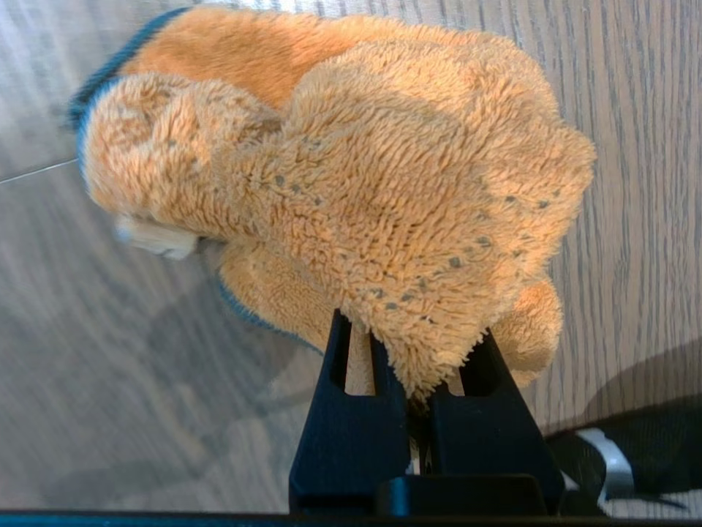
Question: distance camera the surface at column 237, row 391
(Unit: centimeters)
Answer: 22.3 cm.

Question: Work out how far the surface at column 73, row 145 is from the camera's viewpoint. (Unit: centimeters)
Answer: 18.0 cm.

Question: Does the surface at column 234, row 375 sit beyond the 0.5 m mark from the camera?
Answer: No.

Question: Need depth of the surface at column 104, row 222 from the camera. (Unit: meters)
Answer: 0.190 m.

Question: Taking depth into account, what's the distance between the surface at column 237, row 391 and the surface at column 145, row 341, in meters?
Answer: 0.048 m.

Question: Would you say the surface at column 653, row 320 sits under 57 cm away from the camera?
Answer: Yes.

